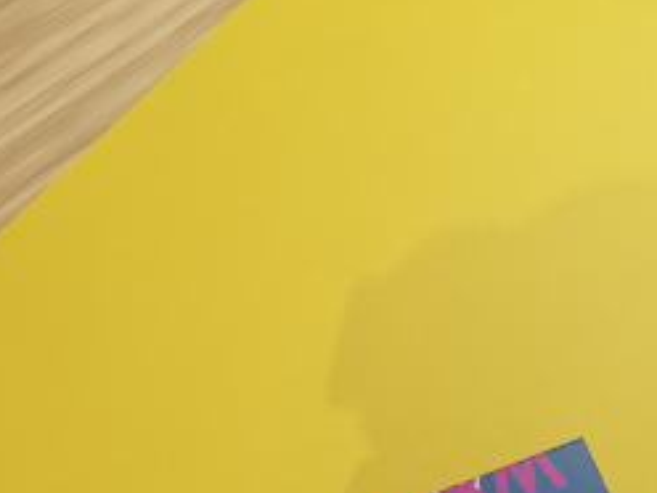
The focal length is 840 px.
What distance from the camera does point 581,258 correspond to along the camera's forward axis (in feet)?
0.791

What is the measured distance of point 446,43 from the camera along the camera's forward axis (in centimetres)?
27.5

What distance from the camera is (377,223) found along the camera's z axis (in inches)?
9.72

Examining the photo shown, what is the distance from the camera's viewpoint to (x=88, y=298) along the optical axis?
0.782 ft

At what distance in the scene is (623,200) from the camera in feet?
0.817

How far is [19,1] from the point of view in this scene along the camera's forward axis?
28.6cm

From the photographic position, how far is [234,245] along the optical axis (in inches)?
9.64

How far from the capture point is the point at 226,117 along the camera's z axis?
0.264m

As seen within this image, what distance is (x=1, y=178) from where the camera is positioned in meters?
0.257
